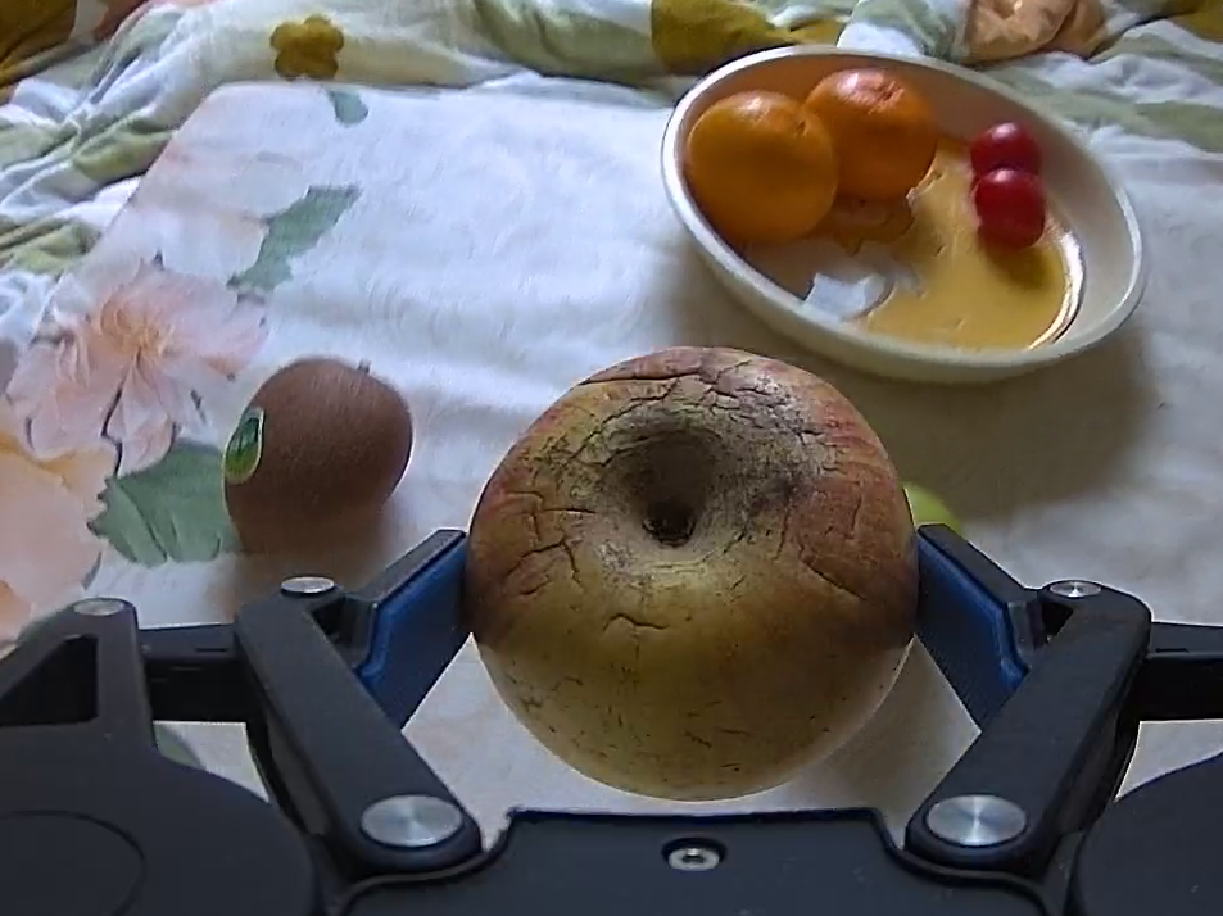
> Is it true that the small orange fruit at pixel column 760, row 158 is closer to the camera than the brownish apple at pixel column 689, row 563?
No.
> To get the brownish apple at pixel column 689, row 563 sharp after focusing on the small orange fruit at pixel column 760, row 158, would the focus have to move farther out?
No.
